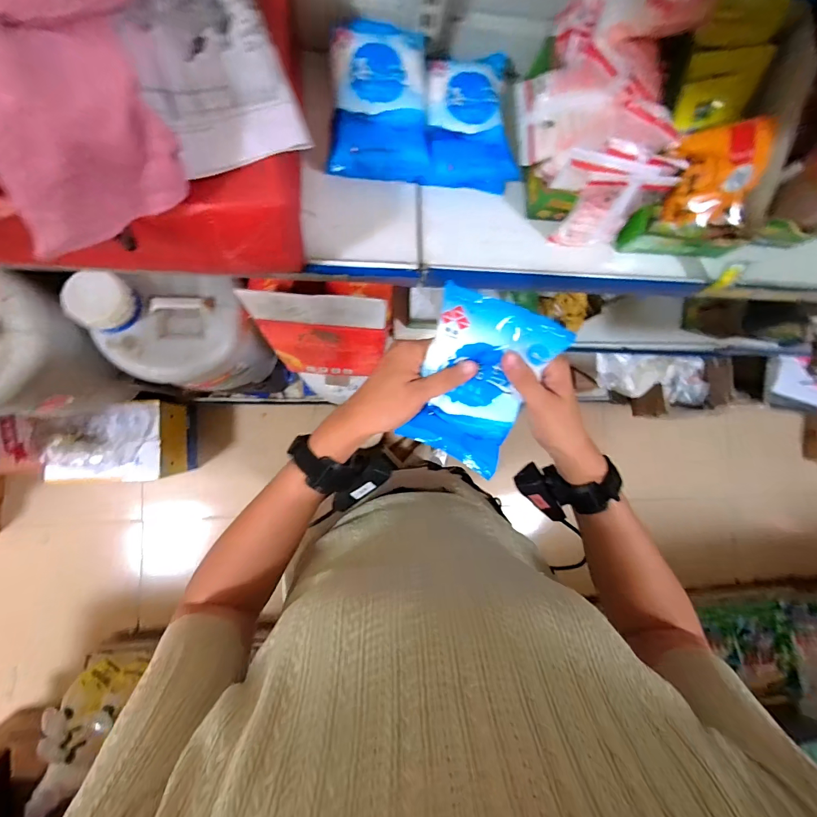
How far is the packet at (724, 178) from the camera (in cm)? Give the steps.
Endpoints: (661, 221), (772, 119)
True size ≈ 18.9 cm
Size in pixels = sqrt((772 - 661)^2 + (221 - 119)^2) = 151 px
Focal length ≈ 390 px
Depth = focal length * true size / size in pixels = 390 * 18.9 / 151 = 48.8 cm
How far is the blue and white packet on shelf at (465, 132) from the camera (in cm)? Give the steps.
Endpoints: (494, 53), (494, 194)
True size ≈ 18.3 cm
Size in pixels = 194 - 53 = 141 px
Depth = focal length * true size / size in pixels = 390 * 18.3 / 141 = 50.6 cm
